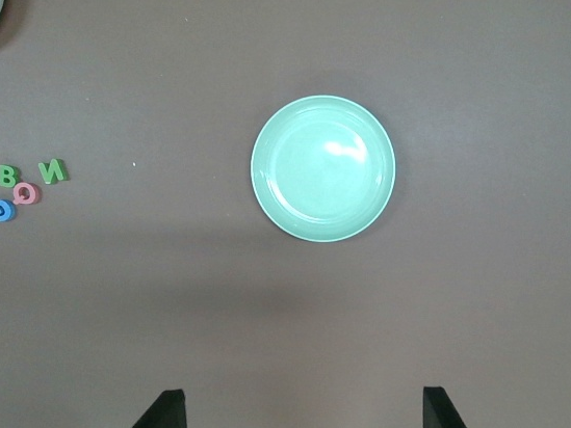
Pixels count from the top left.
planar end effector move to the green plate seen at (325, 169): 0.6 cm to the right, 12.4 cm up
fingertip plane to the green plate seen at (325, 169): 42.5 cm
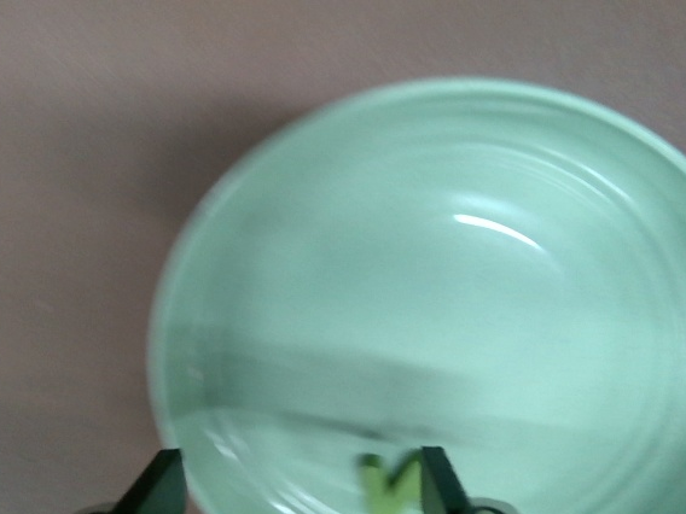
planar end effector move to the pale green plate seen at (451, 302): 5.3 cm to the right, 5.5 cm up
fingertip plane to the pale green plate seen at (451, 302): 0.9 cm
